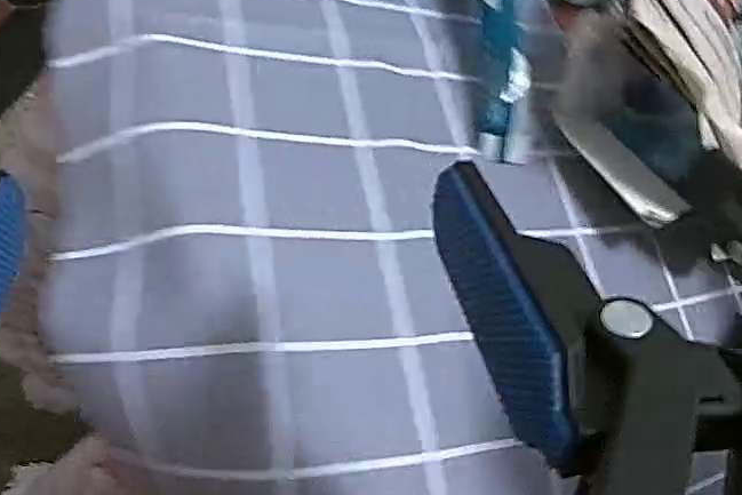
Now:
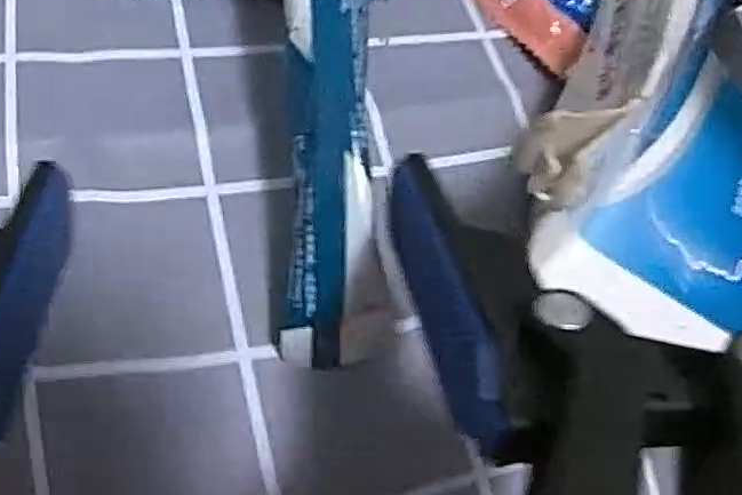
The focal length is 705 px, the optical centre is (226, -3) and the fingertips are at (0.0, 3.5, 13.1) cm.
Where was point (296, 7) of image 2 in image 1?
out of view
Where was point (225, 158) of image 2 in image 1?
[441, 62]
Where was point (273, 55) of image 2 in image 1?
[460, 20]
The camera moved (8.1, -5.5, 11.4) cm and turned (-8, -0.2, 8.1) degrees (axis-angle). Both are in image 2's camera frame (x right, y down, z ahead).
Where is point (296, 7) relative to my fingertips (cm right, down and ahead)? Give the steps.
Match in image 1: out of view, so can't triangulate
Depth: about 13.7 cm
Right of the camera = (x - centre x) * depth / focal length = (296 - 226) * 13.7 / 705 = 1.4 cm
Down from the camera = (y - centre y) * depth / focal length = (7 - (-3)) * 13.7 / 705 = 0.2 cm
From the fingertips = (right, down, depth) - fingertips = (1.4, 0.2, 13.7) - (0.0, 3.5, 13.1) = (1.4, -3.3, 0.6) cm
Between the fingers? no
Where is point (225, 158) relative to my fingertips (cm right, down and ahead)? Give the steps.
Match in image 1: (441, 62)
Lens distortion: small
Without the rotation = (441, 62) rotated by (8, 0.2, -8.1) degrees = (444, -67)
Shift in y = -67 - 158 = -225 px
Pixels from centre = -67 - (-3) = -64 px
Depth = (focal length * move down - pixels from centre * move ahead) / shift = (705 * (-5.5) - (-64) * 11.4) / (-225) = (-3877.5 - (-729.6)) / (-225) = -3147.9 / (-225) = 14.0 cm
Right of the camera = (x - centre x) * depth / focal length = (225 - 226) * 14.0 / 705 = 0.0 cm
Down from the camera = (y - centre y) * depth / focal length = (158 - (-3)) * 14.0 / 705 = 3.2 cm
From the fingertips = (right, down, depth) - fingertips = (0.0, 3.2, 14.0) - (0.0, 3.5, 13.1) = (0.0, -0.3, 0.9) cm
Between the fingers? maybe
